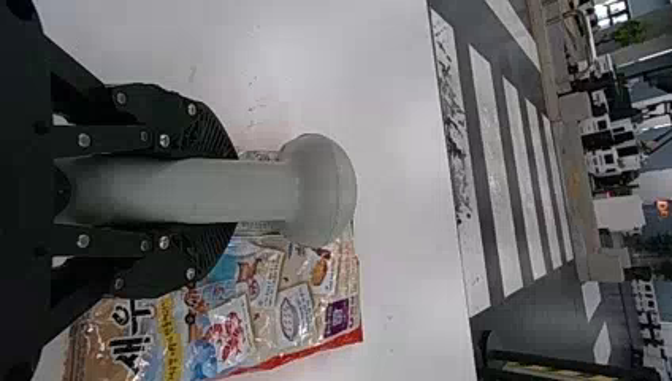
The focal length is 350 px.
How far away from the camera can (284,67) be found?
1.117 feet

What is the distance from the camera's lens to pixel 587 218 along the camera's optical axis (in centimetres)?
611.2

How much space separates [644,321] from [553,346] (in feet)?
35.499

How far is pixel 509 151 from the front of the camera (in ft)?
11.661

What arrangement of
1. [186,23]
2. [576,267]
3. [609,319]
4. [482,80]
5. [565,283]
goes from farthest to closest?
[609,319]
[576,267]
[565,283]
[482,80]
[186,23]

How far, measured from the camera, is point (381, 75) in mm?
471

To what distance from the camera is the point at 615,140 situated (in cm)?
779.0

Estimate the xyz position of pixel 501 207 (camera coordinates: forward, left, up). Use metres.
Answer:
(3.109, -1.451, -0.165)

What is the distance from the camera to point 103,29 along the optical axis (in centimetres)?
22.5

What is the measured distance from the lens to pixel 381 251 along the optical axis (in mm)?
407

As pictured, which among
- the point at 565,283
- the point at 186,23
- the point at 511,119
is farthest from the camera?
the point at 565,283

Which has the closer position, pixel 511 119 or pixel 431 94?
pixel 431 94

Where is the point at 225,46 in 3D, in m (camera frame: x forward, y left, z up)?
(0.294, 0.099, 0.122)

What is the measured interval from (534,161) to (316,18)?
465.3cm

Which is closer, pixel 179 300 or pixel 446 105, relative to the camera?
pixel 179 300

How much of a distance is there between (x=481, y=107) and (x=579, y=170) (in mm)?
4491

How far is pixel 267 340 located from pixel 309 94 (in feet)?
0.791

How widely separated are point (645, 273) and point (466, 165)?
42.130 ft

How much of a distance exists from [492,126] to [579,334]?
3.595 metres

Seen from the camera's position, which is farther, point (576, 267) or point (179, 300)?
point (576, 267)

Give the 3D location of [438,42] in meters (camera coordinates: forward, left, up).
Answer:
(2.607, -0.736, 1.117)

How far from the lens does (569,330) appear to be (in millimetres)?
4376

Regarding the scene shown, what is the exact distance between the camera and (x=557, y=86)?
574.0cm
